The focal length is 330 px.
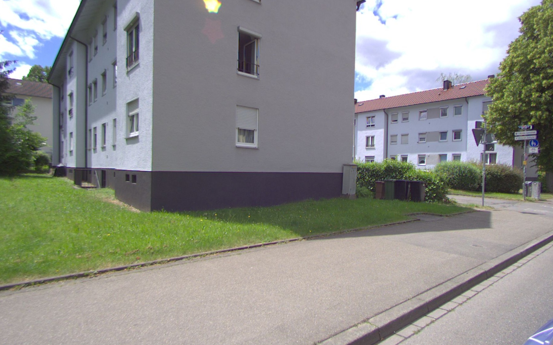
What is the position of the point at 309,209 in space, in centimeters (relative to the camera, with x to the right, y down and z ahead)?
(109, 119, 1084)

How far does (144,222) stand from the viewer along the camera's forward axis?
712cm

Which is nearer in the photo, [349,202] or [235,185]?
[235,185]

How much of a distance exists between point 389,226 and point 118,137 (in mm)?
10167

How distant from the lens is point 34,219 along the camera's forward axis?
742 cm

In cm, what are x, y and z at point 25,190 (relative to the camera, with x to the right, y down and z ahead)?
(-1011, 71, 1319)

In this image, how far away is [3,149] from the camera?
22581 mm

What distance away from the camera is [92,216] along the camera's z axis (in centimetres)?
787

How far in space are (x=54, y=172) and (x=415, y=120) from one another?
37.2 m

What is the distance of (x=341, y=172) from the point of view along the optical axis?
14987 millimetres

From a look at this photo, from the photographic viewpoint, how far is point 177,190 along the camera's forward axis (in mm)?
10041

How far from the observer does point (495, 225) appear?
9.13m

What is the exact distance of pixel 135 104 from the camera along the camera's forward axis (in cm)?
1108

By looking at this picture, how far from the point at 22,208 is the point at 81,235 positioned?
4509 millimetres

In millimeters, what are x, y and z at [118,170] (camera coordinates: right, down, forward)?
(-5960, -91, 12343)

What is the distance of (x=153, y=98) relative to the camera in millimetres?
9549

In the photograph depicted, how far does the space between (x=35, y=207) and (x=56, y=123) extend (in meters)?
27.4

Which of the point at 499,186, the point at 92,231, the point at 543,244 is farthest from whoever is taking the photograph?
the point at 499,186

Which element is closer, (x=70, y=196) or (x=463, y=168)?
(x=70, y=196)

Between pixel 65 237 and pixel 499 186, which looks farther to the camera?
pixel 499 186

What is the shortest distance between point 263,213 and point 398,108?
36.6 meters

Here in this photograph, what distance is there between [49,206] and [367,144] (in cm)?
4000

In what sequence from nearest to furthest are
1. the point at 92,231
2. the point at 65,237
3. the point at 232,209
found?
1. the point at 65,237
2. the point at 92,231
3. the point at 232,209
